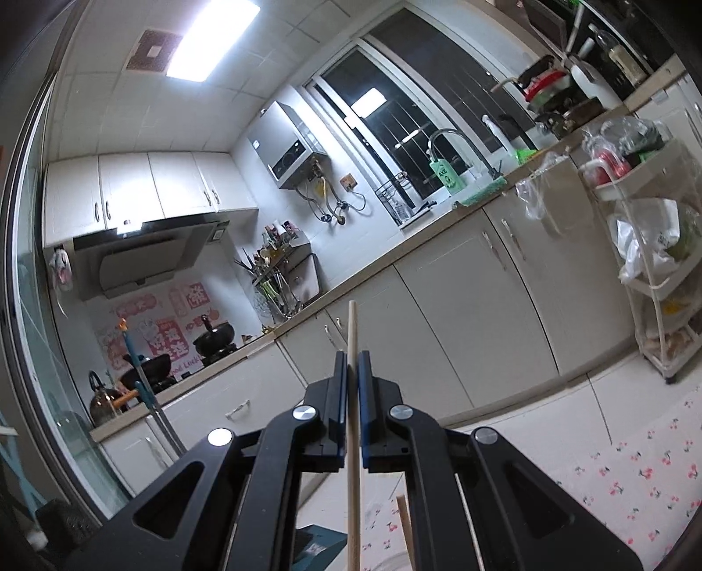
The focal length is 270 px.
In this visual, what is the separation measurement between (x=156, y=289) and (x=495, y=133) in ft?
7.131

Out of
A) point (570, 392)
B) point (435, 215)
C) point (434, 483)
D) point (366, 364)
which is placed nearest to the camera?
point (434, 483)

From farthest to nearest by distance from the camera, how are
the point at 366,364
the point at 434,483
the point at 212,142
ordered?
1. the point at 212,142
2. the point at 366,364
3. the point at 434,483

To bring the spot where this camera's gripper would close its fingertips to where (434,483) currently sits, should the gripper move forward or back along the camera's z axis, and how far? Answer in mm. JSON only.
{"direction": "back", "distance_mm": 79}

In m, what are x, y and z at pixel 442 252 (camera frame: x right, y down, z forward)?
(0.289, -0.138, 0.841)

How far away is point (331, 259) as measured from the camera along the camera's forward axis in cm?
167.8

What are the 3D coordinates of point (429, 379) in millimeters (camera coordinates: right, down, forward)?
(302, 332, 1003)

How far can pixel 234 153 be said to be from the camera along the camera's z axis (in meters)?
1.822

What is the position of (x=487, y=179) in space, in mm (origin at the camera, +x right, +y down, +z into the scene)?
(645, -557, 1103)

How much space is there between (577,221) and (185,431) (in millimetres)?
1436

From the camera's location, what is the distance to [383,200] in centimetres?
144.7

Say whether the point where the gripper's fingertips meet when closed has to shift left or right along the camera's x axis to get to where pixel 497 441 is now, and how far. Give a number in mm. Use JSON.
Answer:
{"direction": "right", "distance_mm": 40}

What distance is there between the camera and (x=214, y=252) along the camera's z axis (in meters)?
1.880

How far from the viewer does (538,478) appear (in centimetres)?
4.5

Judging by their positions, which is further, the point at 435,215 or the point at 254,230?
the point at 254,230

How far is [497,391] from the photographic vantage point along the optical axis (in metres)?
0.871

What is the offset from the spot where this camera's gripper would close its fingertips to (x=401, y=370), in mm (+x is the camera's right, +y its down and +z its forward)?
(193, 269, 925)

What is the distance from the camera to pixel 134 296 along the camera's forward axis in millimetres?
1273

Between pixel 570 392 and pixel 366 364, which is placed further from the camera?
pixel 570 392

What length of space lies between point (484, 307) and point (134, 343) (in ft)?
5.740

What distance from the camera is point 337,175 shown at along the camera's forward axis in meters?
1.523

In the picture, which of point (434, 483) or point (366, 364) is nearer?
point (434, 483)

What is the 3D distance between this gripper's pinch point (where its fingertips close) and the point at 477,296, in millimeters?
804

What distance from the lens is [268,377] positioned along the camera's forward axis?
3.925 feet

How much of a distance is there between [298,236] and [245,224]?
554 millimetres

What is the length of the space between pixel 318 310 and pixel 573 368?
3.457 ft

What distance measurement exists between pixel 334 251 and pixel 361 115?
2.979ft
